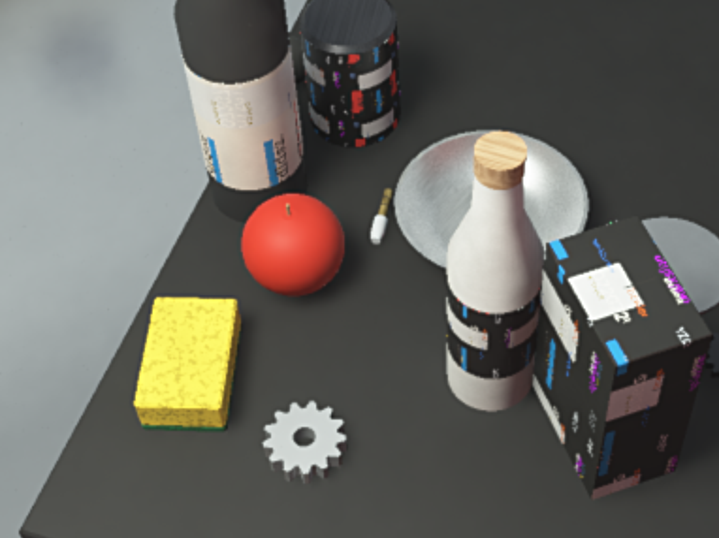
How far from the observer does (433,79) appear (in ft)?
3.66

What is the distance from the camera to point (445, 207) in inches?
40.33

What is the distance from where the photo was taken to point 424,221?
1.01 m

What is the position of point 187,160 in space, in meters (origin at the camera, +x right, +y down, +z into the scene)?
(-0.252, -0.158, 1.945)

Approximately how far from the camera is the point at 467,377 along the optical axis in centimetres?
89.2

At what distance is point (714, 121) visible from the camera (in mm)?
1071

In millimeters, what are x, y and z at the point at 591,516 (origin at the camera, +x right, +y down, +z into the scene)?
(151, 161, 863)

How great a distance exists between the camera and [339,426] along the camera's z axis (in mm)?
898

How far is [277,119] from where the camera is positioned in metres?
0.95

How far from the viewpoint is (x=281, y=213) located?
3.097ft

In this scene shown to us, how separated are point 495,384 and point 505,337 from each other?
2.15 inches

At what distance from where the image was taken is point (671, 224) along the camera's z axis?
1.00m

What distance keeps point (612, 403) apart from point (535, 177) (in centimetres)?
29.3

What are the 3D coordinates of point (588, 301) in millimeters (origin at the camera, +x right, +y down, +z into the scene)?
(133, 19, 772)
